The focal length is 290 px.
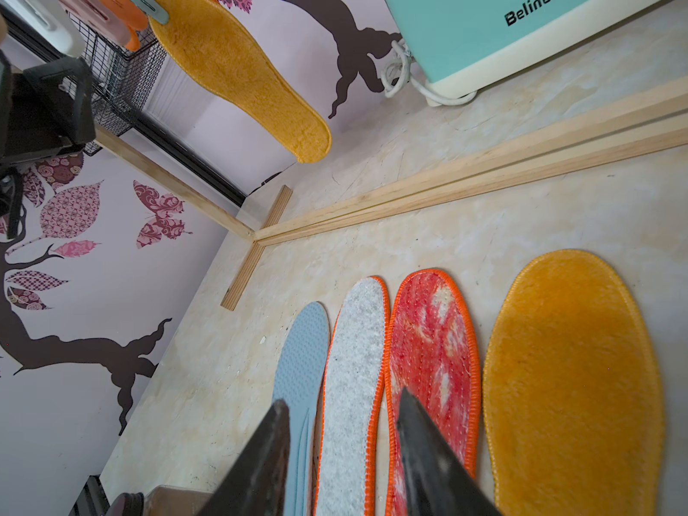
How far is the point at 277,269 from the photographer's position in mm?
495

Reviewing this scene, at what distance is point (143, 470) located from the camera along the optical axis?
46.7 centimetres

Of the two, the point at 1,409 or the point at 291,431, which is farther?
the point at 1,409

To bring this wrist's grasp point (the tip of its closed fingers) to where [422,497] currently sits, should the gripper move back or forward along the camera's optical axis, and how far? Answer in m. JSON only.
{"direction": "back", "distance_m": 0.024}

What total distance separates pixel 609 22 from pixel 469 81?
122 millimetres

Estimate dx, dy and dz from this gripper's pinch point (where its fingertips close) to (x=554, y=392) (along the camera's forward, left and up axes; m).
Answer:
(0.064, -0.115, -0.021)

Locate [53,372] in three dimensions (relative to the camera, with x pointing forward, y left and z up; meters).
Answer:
(0.617, 0.617, -0.226)

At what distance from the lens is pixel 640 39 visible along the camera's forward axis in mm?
236

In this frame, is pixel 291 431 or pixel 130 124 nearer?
pixel 291 431

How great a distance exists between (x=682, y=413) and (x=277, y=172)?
85.8cm

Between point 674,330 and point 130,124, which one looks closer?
point 674,330

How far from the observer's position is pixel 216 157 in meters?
0.874

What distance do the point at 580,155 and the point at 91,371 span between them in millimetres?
922

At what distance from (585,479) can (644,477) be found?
21 millimetres

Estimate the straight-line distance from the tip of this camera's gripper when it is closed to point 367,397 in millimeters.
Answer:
157

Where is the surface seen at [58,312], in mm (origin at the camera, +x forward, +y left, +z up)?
(637, 628, -112)

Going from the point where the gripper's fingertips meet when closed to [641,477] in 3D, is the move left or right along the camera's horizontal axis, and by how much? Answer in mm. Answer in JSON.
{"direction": "right", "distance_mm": 128}

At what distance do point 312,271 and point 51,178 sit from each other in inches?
27.68

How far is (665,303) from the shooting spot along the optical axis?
151mm

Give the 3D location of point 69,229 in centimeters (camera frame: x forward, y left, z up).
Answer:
(66.8, 64.1, 6.3)

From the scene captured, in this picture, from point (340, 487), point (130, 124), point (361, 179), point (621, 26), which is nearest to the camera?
point (340, 487)

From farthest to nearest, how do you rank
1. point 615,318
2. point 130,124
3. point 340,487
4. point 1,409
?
point 130,124
point 1,409
point 340,487
point 615,318

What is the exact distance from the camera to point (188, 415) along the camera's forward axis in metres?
0.457

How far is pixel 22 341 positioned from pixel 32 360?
4.1cm

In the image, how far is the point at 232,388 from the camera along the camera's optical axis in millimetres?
407

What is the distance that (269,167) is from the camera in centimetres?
84.2

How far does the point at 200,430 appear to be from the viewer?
1.338ft
